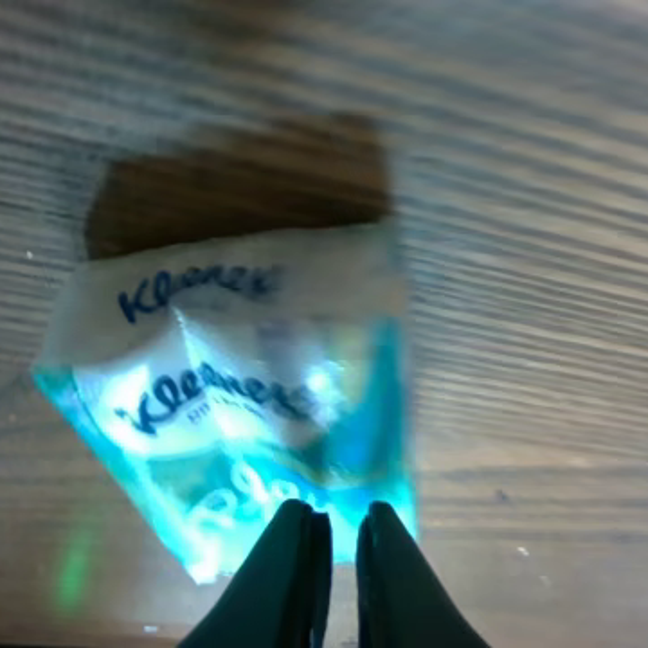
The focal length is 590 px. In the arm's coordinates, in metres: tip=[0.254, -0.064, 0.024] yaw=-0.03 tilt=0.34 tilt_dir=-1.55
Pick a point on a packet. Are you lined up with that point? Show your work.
Packet: pixel (218, 366)
Where the gripper would land: (325, 509)
Offset right in the picture ~ -0.015 m
Offset up in the picture ~ 0.030 m
Picture right, in the arm's axes = (cos(yaw), sin(yaw)) = (cos(-0.03), sin(-0.03)) = (1.000, -0.030)
Picture up, in the arm's axes = (-sin(yaw), cos(yaw)) = (0.030, 1.000)
Move = offset right * picture right + offset up * picture up = -0.015 * (1.000, -0.030) + 0.030 * (0.030, 1.000) = (-0.014, 0.030) m
Target = tip + move = (0.254, -0.064) + (-0.014, 0.030) = (0.240, -0.034) m
Distance to move = sqrt((-0.014)**2 + 0.030**2) = 0.033 m
Lined up (within 0.02 m)? 0.033 >= 0.02, so no
